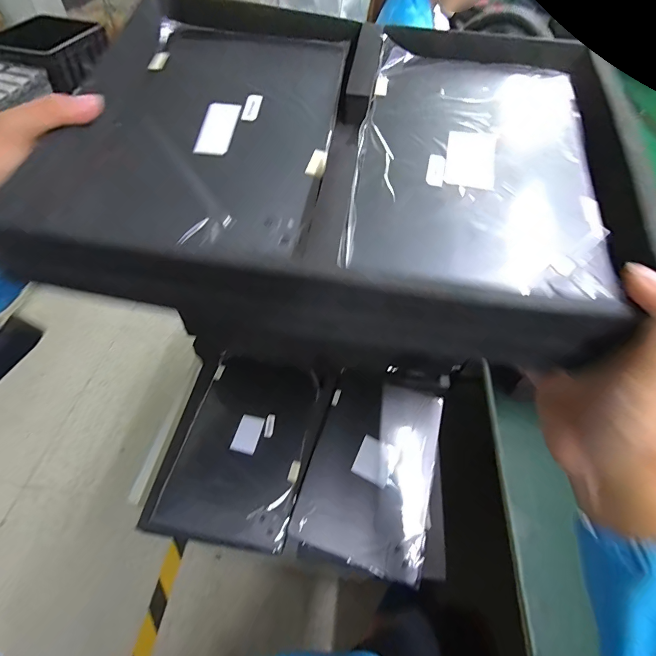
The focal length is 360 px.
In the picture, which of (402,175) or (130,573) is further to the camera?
(130,573)

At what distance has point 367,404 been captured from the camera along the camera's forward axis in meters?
0.563

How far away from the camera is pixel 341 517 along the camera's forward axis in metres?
0.466

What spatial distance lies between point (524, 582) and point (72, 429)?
1.247 metres

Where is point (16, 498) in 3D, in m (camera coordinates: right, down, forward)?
(-0.850, 0.466, 0.989)

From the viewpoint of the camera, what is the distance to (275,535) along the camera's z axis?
0.450 meters

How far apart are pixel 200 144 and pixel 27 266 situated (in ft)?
0.492

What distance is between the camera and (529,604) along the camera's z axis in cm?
38.6

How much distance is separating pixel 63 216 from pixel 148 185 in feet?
0.186

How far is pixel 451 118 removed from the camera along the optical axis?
0.990 feet

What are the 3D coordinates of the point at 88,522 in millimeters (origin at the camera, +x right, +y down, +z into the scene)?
(-655, 533, 991)

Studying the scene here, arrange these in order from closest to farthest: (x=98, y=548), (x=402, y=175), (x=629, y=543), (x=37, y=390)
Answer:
(x=629, y=543), (x=402, y=175), (x=98, y=548), (x=37, y=390)

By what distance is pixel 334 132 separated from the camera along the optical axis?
0.954 ft

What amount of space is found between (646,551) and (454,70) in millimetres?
383

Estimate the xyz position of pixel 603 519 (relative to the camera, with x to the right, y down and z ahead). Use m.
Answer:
(0.164, 0.114, 0.216)

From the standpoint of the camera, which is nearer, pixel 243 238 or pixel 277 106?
pixel 243 238

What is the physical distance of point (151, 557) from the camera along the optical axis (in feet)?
3.097

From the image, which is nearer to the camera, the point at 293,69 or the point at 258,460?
the point at 293,69

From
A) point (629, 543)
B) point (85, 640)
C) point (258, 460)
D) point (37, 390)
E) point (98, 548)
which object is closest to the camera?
point (629, 543)

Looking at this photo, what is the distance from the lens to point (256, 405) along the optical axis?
0.558 m

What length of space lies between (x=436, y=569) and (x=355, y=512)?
117 mm

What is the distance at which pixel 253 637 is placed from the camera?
0.868 metres

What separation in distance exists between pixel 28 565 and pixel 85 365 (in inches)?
22.75
